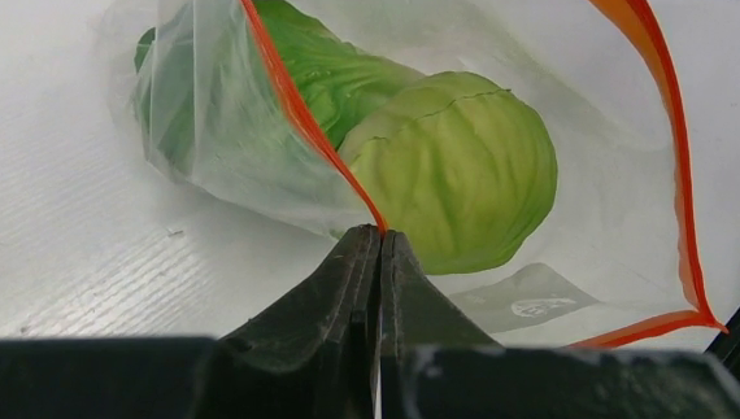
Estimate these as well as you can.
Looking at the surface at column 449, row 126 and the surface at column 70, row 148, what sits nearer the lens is the surface at column 449, row 126.
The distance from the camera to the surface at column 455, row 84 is 236mm.
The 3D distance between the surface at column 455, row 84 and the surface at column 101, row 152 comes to 221mm.
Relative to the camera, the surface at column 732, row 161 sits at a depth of 496mm.
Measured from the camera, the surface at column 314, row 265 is 363mm away.
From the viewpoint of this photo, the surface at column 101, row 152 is 339mm away.
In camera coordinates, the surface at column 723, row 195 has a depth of 484mm.
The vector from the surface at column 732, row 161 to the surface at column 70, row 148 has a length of 533mm.
